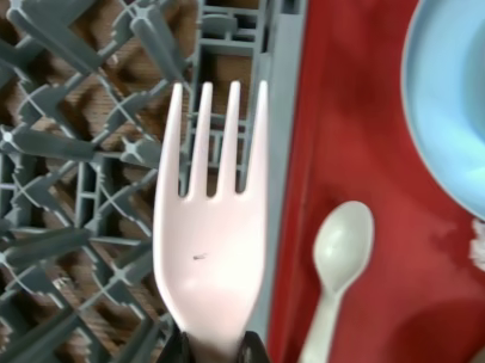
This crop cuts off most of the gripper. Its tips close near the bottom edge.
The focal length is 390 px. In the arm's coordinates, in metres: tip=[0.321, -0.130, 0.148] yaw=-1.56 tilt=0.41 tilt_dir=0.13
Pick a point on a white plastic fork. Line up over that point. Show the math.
White plastic fork: pixel (223, 272)
Spot straight below the gripper: (214, 353)
Offset right in the picture ~ 0.002 m
Offset up in the picture ~ 0.019 m
Picture right, in the arm's axes = (cos(yaw), sin(yaw)) = (cos(-1.56), sin(-1.56)) = (0.011, -1.000)
Picture up, in the arm's axes = (-sin(yaw), cos(yaw)) = (1.000, 0.011)
Move = offset right * picture right + offset up * picture up = 0.002 * (0.011, -1.000) + 0.019 * (1.000, 0.011) = (0.019, -0.002) m
Goal = tip + move = (0.321, -0.130) + (0.019, -0.002) = (0.340, -0.132) m
Distance to move = sqrt(0.019**2 + (-0.002)**2) = 0.019 m
Already lined up (within 0.02 m)? 0.019 < 0.02, so yes
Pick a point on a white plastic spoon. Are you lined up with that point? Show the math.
White plastic spoon: pixel (345, 233)
Spot straight below the gripper: (214, 353)
Offset right in the picture ~ 0.070 m
Offset up in the picture ~ 0.017 m
Picture right, in the arm's axes = (cos(yaw), sin(yaw)) = (cos(-1.56), sin(-1.56)) = (0.011, -1.000)
Picture up, in the arm's axes = (-sin(yaw), cos(yaw)) = (1.000, 0.011)
Move = offset right * picture right + offset up * picture up = 0.070 * (0.011, -1.000) + 0.017 * (1.000, 0.011) = (0.018, -0.070) m
Goal = tip + move = (0.321, -0.130) + (0.018, -0.070) = (0.339, -0.200) m
Distance to move = sqrt(0.018**2 + (-0.070)**2) = 0.072 m
Lined up (within 0.02 m)? 0.072 >= 0.02, so no
